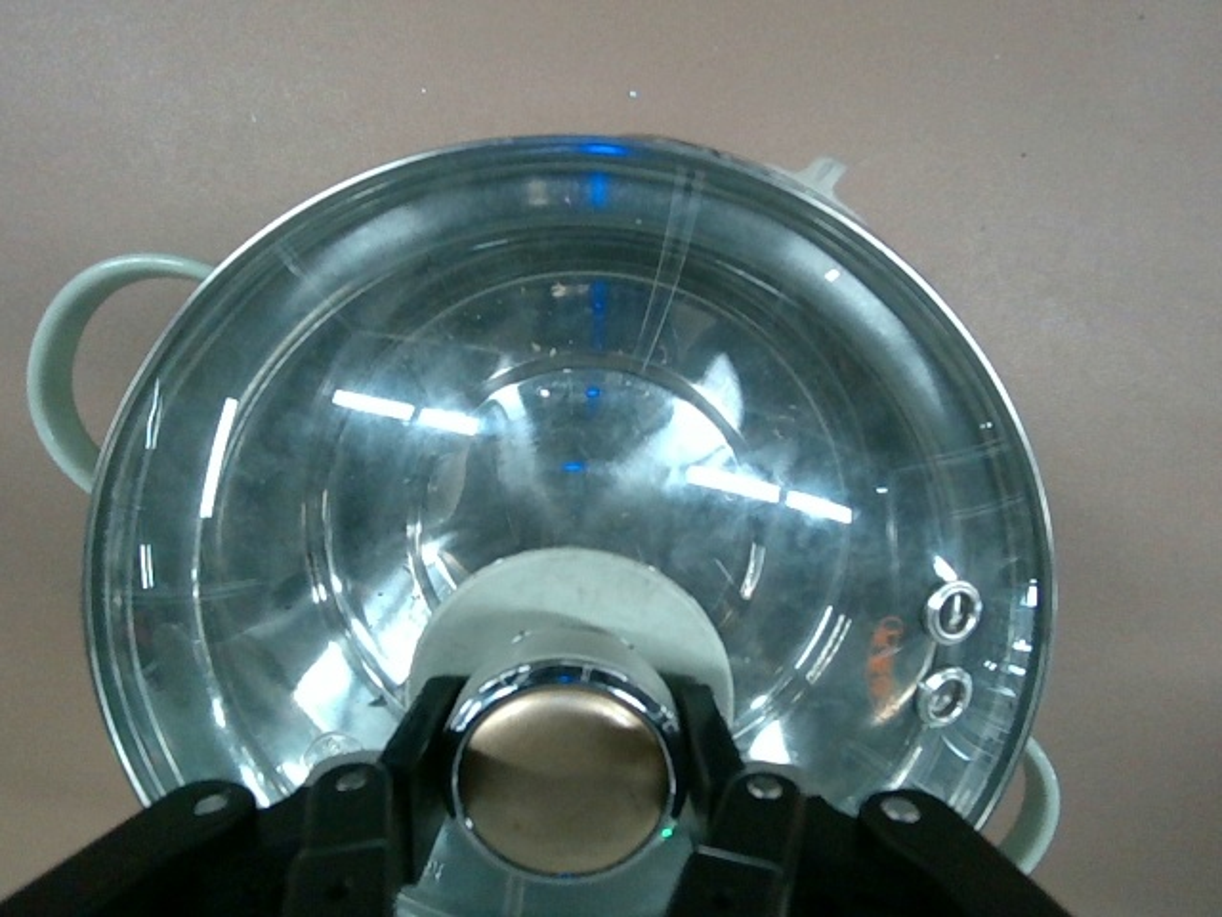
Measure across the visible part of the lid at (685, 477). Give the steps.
Physical size ≈ 22.2 cm
Edges: (102, 461), (1040, 487)
Apparent size = sqrt((1040 - 102)^2 + (487 - 461)^2) = 938 px
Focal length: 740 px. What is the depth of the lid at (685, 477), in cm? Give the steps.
Depth = focal length * physical size / apparent size = 740 * 22.2 / 938 = 17.5 cm
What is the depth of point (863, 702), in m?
0.192
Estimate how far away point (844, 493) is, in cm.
18.9
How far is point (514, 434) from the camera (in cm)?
19.6
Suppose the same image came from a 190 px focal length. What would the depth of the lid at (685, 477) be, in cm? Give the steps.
Depth = focal length * physical size / apparent size = 190 * 22.2 / 938 = 4.5 cm
